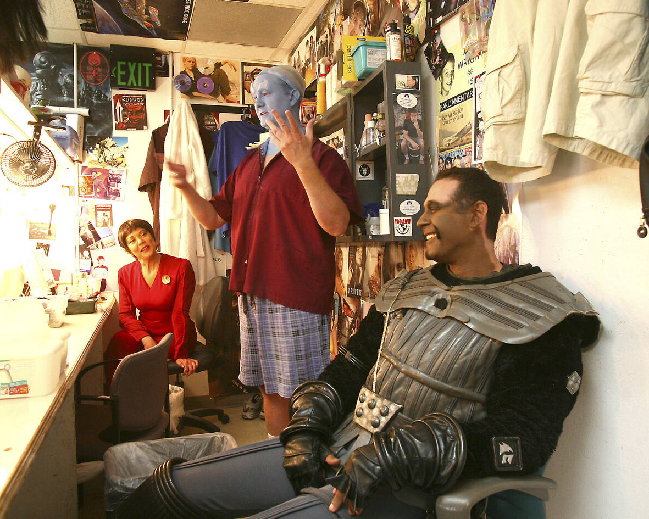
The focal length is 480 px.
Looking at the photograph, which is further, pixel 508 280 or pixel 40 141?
pixel 40 141

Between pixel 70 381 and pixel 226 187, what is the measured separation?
108 cm

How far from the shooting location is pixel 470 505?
3.08 feet

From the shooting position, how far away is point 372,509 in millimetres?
1079

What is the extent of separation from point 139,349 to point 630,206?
2.93 m

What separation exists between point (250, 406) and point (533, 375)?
2832mm

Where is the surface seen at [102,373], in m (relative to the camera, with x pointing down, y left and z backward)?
(0.73, 1.42, -3.04)

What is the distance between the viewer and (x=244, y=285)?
1.90m

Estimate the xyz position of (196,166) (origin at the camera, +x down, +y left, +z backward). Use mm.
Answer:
(-753, 1038, -3862)

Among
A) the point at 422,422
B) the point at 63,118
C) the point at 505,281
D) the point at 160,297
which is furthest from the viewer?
the point at 63,118

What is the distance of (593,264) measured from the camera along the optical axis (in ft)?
4.18

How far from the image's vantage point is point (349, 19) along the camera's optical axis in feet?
9.40

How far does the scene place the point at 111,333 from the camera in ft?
12.5

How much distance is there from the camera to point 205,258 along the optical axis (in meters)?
3.97

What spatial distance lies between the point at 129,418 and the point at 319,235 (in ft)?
3.61

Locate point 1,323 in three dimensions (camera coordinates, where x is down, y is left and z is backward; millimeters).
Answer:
(174, 884, -1302)

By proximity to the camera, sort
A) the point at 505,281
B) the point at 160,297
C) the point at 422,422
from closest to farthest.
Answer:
1. the point at 422,422
2. the point at 505,281
3. the point at 160,297

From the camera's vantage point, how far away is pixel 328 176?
183 cm

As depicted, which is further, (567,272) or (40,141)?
(40,141)

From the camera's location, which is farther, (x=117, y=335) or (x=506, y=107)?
(x=117, y=335)

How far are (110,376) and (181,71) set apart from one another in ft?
8.66

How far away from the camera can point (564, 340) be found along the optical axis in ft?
3.68

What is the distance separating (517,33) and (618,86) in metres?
0.41
